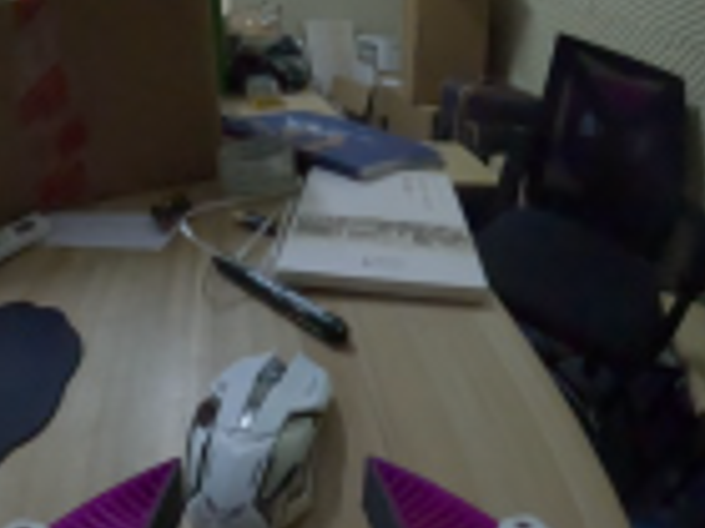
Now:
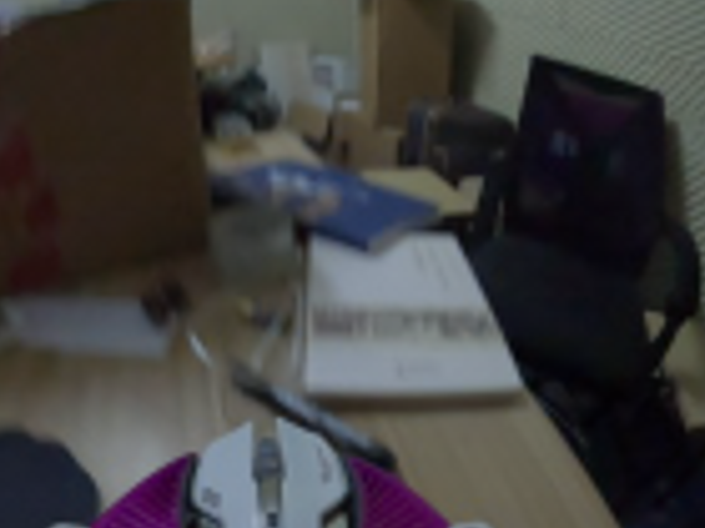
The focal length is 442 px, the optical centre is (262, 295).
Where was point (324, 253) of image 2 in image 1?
[320, 178]
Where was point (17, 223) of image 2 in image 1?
[49, 144]
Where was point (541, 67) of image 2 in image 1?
[566, 46]
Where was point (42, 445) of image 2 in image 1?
[42, 310]
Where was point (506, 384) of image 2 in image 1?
[470, 284]
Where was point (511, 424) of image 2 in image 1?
[475, 324]
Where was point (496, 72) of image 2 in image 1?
[530, 55]
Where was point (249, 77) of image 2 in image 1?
[284, 43]
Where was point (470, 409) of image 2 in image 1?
[433, 304]
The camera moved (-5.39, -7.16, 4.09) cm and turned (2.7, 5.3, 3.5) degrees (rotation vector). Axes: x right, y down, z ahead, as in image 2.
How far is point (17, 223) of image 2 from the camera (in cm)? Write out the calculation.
Same point in image 1: (49, 144)
Lens distortion: too large to triangulate
Depth ≈ 42.9 cm
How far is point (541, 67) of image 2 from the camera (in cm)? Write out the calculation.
Same point in image 1: (566, 46)
Lens distortion: too large to triangulate
Depth ≈ 94.1 cm
